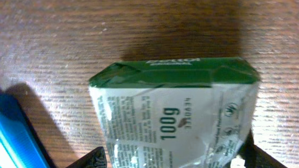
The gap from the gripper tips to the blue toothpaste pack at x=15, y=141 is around 0.079 metres.
